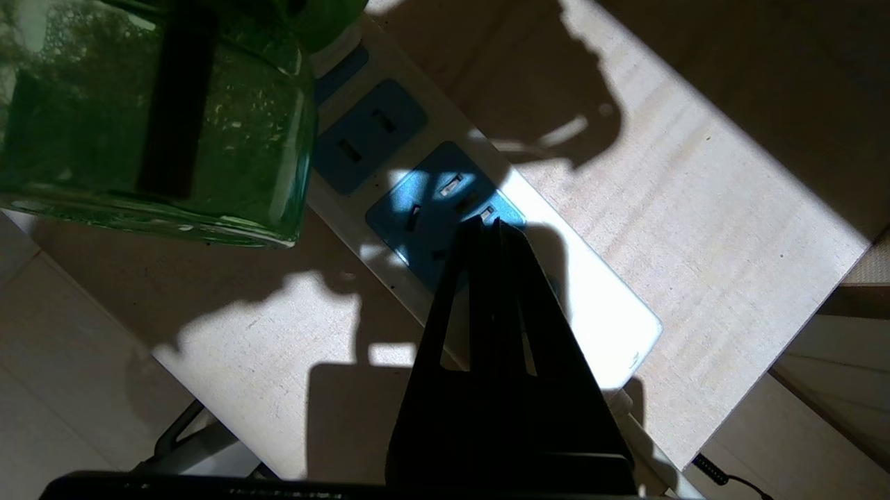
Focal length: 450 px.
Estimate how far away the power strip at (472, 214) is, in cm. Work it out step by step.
Actual span: about 5.2 cm
Endpoints: (391, 291), (517, 172)
Span in pixels = sqrt((517 - 391)^2 + (291 - 172)^2) = 173 px
Distance = focal length * actual span / span in pixels = 450 * 5.2 / 173 = 13.5 cm
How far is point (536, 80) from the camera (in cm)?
17.6
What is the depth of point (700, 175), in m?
0.174
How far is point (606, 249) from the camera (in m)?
0.173
